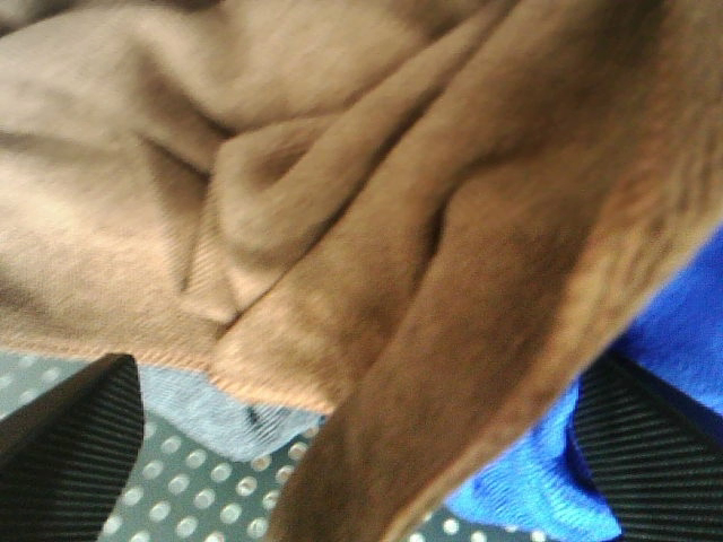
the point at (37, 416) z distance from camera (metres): 0.089
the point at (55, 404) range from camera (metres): 0.093
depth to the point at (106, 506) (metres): 0.105
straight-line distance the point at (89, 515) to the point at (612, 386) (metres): 0.098
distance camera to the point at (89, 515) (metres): 0.099
